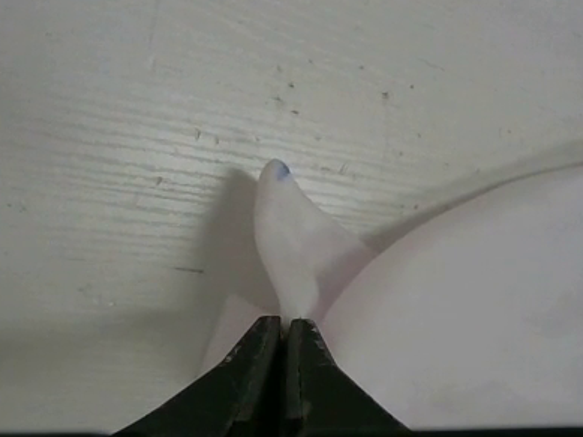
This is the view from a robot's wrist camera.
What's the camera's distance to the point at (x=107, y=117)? The point at (x=107, y=117) sits 17.8 cm from the camera.
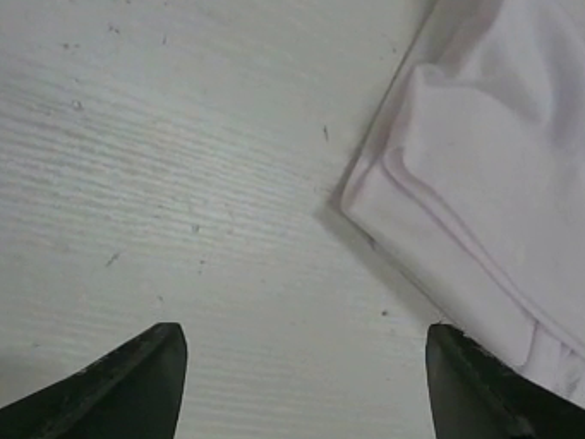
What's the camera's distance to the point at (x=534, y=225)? The point at (x=534, y=225) sits 29.7 cm from the camera.
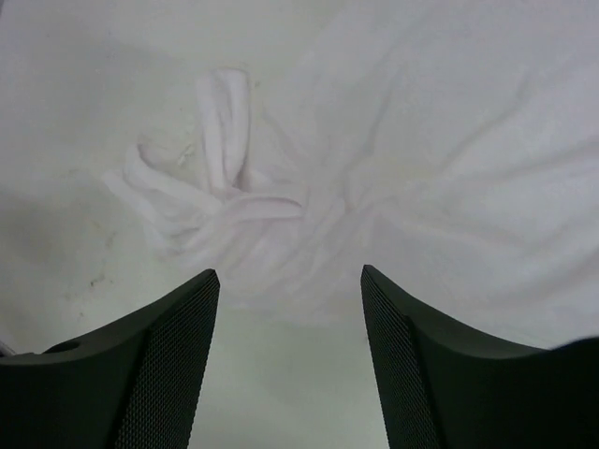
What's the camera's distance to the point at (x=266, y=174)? The point at (x=266, y=174) sits 29.0 cm from the camera.
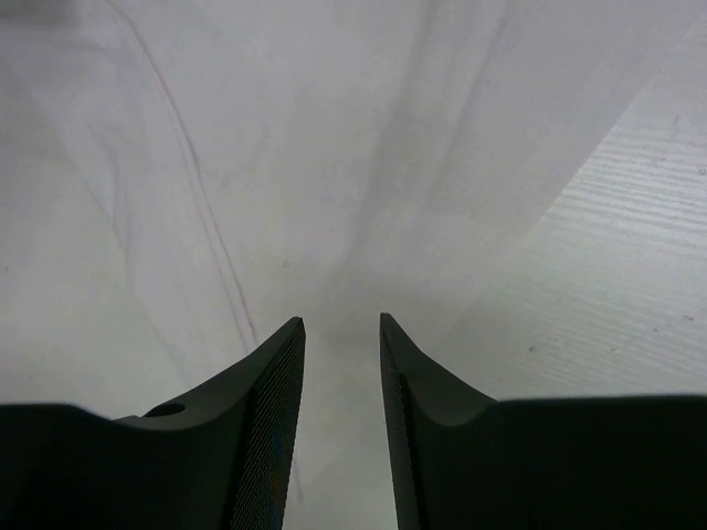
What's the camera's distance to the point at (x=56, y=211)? The point at (x=56, y=211) sits 27.1 cm from the camera.
